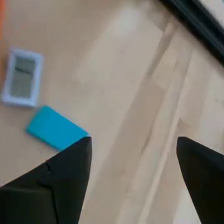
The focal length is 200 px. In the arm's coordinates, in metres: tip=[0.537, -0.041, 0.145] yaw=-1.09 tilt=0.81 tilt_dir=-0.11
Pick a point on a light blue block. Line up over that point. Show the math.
Light blue block: at (55, 128)
Going straight down, the gripper lands at: (62, 158)
Gap right in the picture ≈ -0.014 m
Gap up in the picture ≈ 0.031 m
Picture right, in the arm's axes = (cos(yaw), sin(yaw)) = (cos(-1.09), sin(-1.09)) = (0.462, -0.887)
Picture up, in the arm's axes = (-sin(yaw), cos(yaw)) = (0.887, 0.462)
Move = gap right · picture right + gap up · picture up = -0.014 · (0.462, -0.887) + 0.031 · (0.887, 0.462) = (0.021, 0.027) m
New position = tip + move = (0.537, -0.041) + (0.021, 0.027) = (0.558, -0.014) m
Length of the move = √(0.021² + 0.027²) = 0.034 m
Lined up already (within 0.02 m)? 0.034 ≥ 0.02, so no
